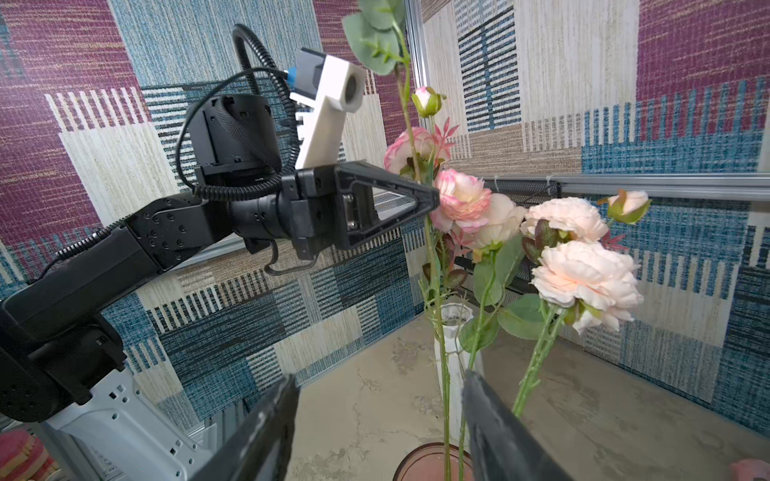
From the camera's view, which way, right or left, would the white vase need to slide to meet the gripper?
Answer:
left
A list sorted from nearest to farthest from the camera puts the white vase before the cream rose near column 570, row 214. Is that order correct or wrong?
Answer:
wrong
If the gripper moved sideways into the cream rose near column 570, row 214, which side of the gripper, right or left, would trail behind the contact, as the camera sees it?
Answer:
left
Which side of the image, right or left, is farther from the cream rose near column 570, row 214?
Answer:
left
